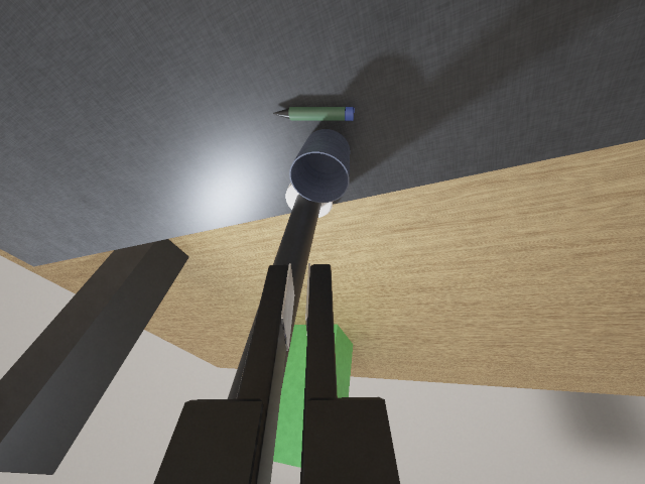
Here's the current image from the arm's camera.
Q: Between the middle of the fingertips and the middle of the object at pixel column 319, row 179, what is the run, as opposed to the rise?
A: Approximately 0.138m
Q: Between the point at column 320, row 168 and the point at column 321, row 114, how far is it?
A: Approximately 0.096m
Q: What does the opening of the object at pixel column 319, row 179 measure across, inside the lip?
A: Approximately 0.084m
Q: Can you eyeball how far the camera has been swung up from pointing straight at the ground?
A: Approximately 50°
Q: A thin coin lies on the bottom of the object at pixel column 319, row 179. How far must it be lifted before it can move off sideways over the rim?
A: Approximately 0.070m
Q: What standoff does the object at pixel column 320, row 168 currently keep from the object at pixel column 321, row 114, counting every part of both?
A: Approximately 0.017m
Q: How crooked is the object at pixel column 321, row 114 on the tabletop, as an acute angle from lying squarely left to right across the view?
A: Approximately 4°
